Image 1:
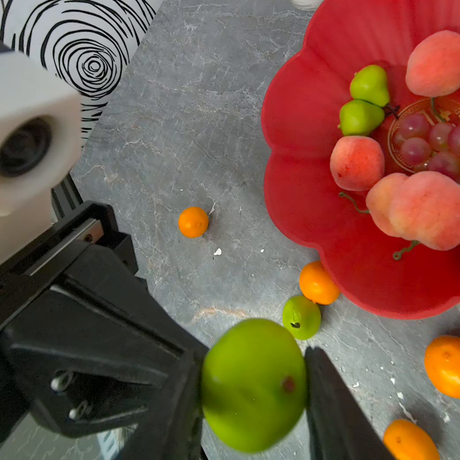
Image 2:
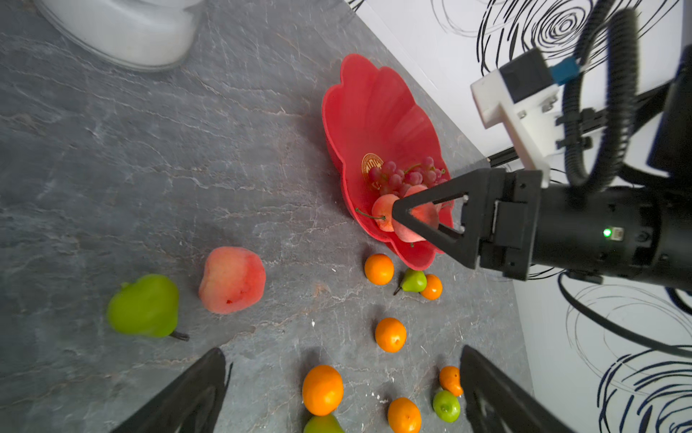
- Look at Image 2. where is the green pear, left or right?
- Left.
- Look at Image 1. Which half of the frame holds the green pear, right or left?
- Right.
